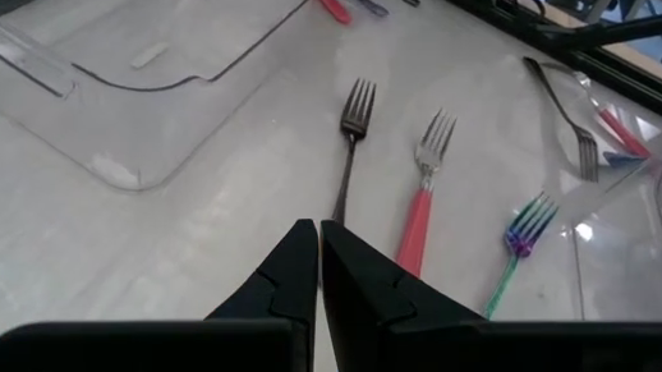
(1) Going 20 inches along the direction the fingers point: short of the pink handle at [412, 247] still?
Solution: no
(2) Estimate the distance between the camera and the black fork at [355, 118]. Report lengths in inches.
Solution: ~15.9 inches
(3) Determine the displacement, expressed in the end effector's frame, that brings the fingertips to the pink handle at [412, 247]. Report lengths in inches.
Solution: right: 3.8 inches, down: 4.7 inches, forward: 7.6 inches
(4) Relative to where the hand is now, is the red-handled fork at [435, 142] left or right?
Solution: right
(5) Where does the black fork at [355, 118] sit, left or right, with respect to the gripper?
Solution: right
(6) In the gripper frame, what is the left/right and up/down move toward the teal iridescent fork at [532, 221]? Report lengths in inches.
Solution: right: 8.9 inches, down: 4.9 inches
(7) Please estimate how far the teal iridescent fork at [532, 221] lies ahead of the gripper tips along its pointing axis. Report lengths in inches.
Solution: ~9.7 inches
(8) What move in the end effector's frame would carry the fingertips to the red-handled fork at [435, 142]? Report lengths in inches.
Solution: right: 5.9 inches, down: 2.7 inches, forward: 12.3 inches
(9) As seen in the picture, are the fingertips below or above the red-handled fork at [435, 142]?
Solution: below
